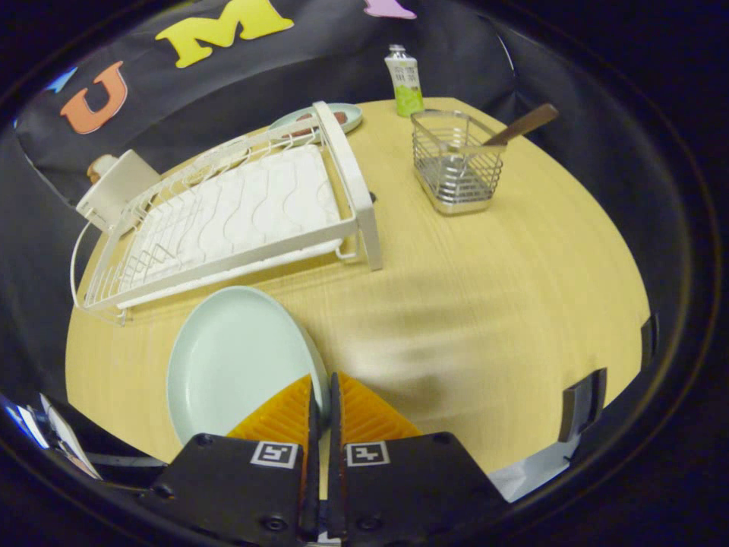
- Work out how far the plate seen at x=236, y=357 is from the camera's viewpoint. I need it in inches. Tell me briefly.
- Measured from the camera, the plate seen at x=236, y=357 is 7.1 inches away.
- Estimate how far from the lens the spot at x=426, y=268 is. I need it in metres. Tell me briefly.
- From where the picture was taken, the spot at x=426, y=268 is about 0.228 metres away.
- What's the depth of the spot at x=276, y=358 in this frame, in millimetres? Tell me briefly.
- Looking through the camera, the spot at x=276, y=358 is about 165 millimetres away.
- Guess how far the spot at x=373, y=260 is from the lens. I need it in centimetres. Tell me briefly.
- Looking through the camera, the spot at x=373, y=260 is about 21.8 centimetres away.
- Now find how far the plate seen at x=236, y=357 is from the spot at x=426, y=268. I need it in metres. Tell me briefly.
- Between the spot at x=426, y=268 and the plate seen at x=236, y=357, the distance is 0.196 metres.
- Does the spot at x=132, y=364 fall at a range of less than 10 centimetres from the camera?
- No.
